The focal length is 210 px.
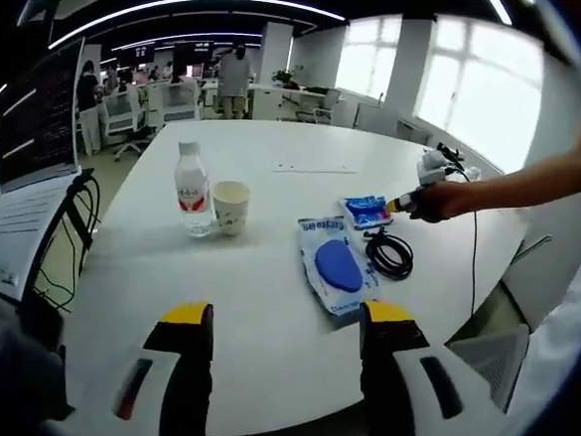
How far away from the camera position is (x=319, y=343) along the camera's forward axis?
24.6 centimetres

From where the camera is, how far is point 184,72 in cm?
212.1

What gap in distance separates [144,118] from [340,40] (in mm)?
4390

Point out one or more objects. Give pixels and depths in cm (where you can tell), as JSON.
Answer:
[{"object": "water bottle", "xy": [193, 188]}, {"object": "flat blue-and-white package", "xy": [335, 266], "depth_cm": 34.3}, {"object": "thin flat strip", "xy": [303, 166], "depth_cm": 64.7}, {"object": "black cable coil", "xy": [388, 255]}, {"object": "paper cup", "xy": [230, 207], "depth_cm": 32.3}]

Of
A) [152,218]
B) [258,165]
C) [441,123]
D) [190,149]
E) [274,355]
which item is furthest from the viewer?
[441,123]

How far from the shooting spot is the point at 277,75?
307.4 centimetres

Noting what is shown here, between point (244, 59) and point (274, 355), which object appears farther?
point (244, 59)

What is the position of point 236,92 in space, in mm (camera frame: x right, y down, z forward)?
(-699, -1640, 2340)

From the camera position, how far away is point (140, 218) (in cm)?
36.0

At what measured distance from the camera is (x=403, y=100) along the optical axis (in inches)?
95.62

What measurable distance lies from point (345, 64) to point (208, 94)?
305.3cm

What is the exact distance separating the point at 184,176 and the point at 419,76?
322.7 cm

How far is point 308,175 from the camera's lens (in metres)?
0.61

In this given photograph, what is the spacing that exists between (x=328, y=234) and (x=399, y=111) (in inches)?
122.92

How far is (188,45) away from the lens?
1944 millimetres

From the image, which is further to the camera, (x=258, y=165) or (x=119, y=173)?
(x=119, y=173)

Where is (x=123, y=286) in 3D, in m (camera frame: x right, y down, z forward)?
(-0.265, 0.112, 0.242)

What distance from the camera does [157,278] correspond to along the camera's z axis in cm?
27.3
